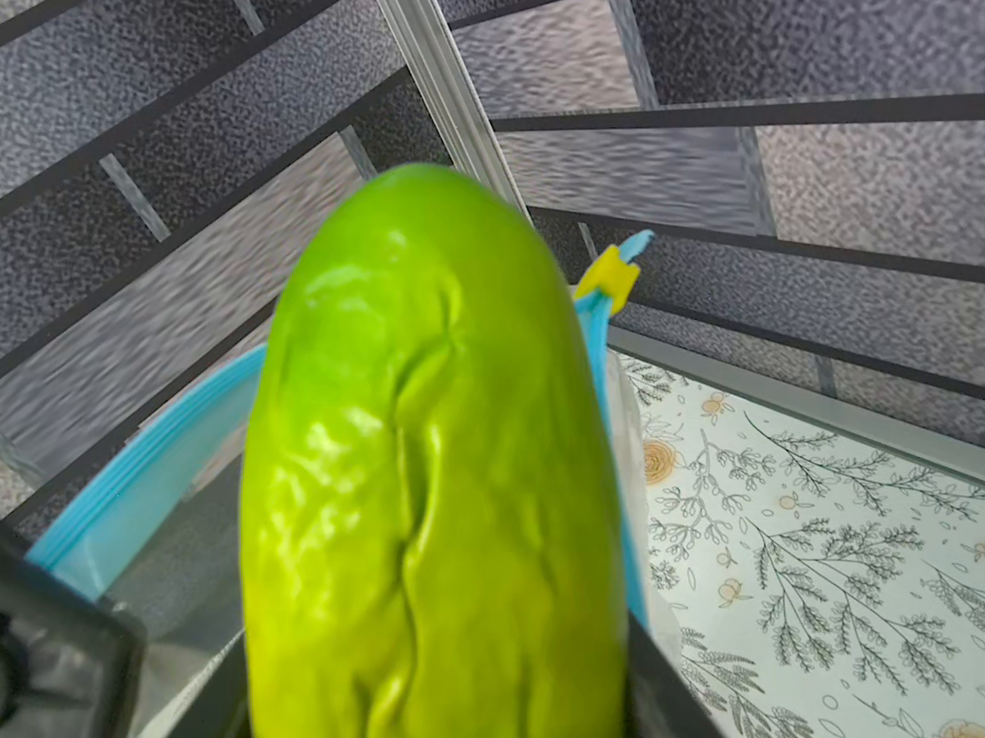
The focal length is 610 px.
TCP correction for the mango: 0.1 cm to the left, 3.9 cm up
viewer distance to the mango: 6.7 cm
